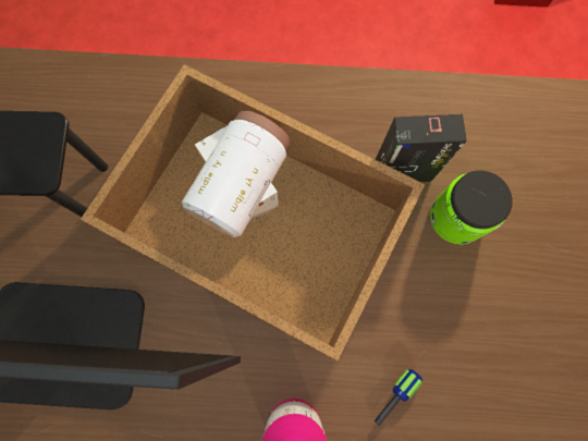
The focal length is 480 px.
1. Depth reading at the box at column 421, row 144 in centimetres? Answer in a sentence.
The estimated depth of the box at column 421, row 144 from the camera is 62.2 centimeters.
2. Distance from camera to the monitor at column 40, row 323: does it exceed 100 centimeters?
no
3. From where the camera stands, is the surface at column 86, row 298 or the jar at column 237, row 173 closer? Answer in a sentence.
In this photo, of the surface at column 86, row 298 and the jar at column 237, row 173, the one closer to the camera is the jar at column 237, row 173.
